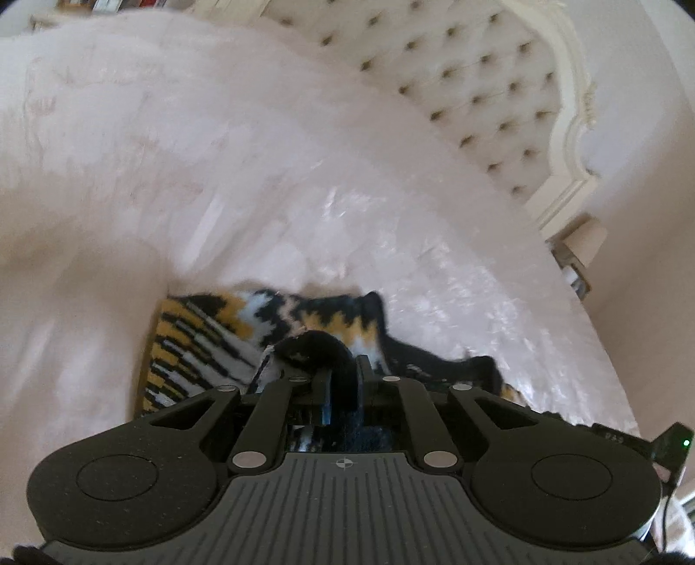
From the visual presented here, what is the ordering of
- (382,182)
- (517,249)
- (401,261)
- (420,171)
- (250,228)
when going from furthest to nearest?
(517,249), (420,171), (382,182), (401,261), (250,228)

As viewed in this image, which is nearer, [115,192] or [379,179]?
[115,192]

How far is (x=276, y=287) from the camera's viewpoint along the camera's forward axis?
0.719ft

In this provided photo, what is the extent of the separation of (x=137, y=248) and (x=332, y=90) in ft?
1.92

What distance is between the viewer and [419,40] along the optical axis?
80.2cm

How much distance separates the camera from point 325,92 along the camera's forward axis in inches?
21.93

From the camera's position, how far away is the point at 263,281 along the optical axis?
0.705 ft

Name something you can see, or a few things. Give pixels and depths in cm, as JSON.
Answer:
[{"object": "cream bedspread", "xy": [217, 152], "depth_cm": 27.5}, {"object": "tufted headboard", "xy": [473, 74], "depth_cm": 86.3}, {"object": "knitted garment", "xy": [204, 343], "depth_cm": 15.0}]

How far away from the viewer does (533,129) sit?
0.97 m

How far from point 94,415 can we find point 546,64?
4.583 feet

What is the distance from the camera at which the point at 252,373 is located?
15.6cm

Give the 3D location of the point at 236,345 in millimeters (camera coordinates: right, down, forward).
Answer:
(-59, 29, 161)

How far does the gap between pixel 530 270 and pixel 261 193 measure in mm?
686

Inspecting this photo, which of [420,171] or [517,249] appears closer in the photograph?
[420,171]

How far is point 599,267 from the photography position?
1327 mm

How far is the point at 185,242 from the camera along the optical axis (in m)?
0.19

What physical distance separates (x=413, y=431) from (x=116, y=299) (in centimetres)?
16.0

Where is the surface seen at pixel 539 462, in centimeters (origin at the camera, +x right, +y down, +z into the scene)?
(4.1, 3.7, 5.2)
